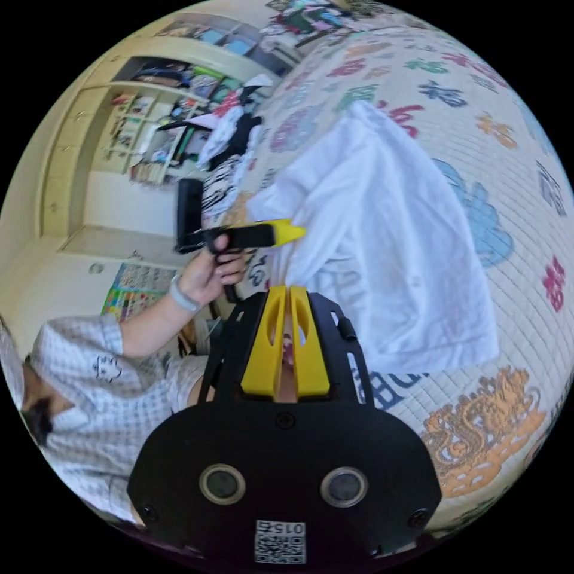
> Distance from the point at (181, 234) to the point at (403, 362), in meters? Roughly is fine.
around 0.30 meters
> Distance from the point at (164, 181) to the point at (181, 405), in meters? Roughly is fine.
around 2.34 meters
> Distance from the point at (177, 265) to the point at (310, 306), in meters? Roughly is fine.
around 2.23 meters
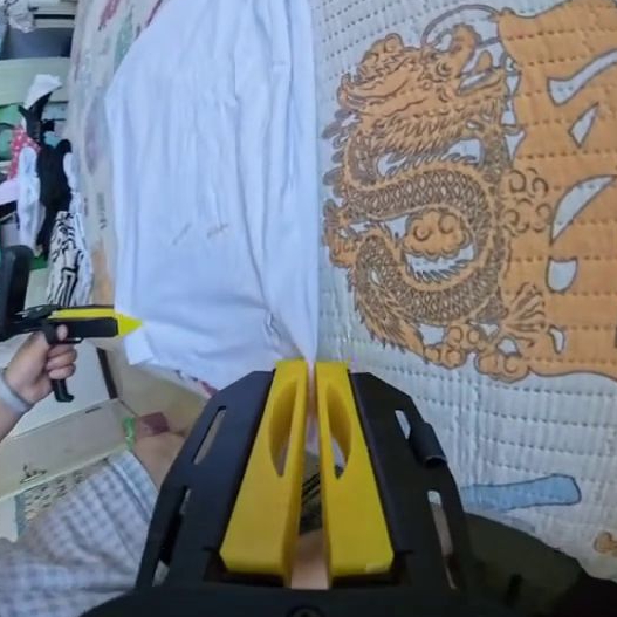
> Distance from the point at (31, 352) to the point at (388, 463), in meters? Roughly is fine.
around 0.40 meters
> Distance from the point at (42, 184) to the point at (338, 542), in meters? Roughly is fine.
around 0.81 meters
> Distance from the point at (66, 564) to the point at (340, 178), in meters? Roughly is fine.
around 0.46 meters
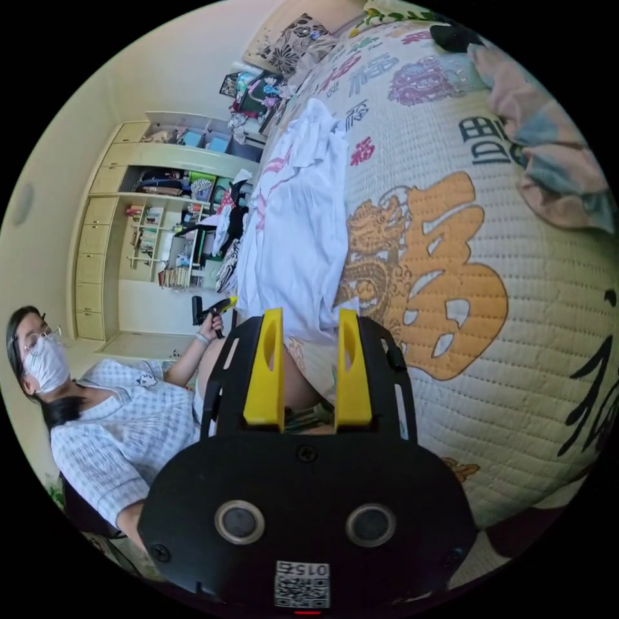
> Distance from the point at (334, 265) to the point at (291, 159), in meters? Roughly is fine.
around 0.37 meters
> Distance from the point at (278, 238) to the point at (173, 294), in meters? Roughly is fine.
around 2.75 meters
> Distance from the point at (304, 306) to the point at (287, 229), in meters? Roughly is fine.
around 0.16 meters
